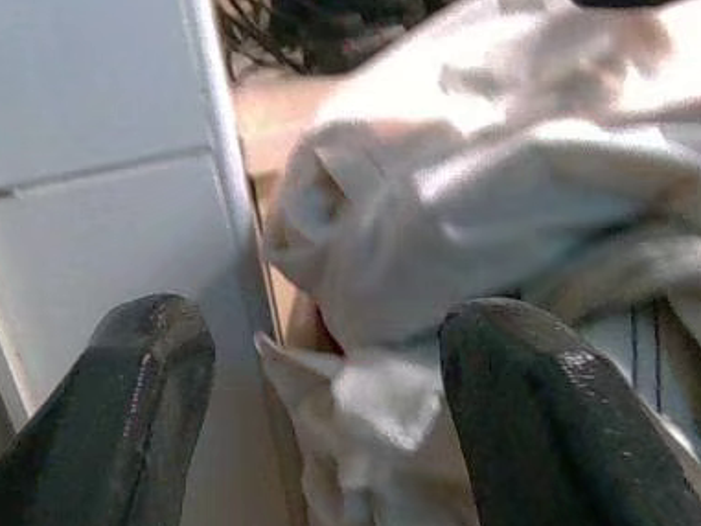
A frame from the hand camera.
depth check: point <43, 160> vs point <633, 144>, which is farther
point <43, 160>
Need depth of point <28, 102> from the camera. I need it in cm. Just the number.
28.1
Need the farther of point <565, 15> and point <135, 59> from the camera.
point <565, 15>
Estimate the distance between the camera and point <175, 70>. I need it in cm. Just the number.
29.1
Point <43, 160> is how far from point <643, 45>? I need it in cm. Just the number.
25.0
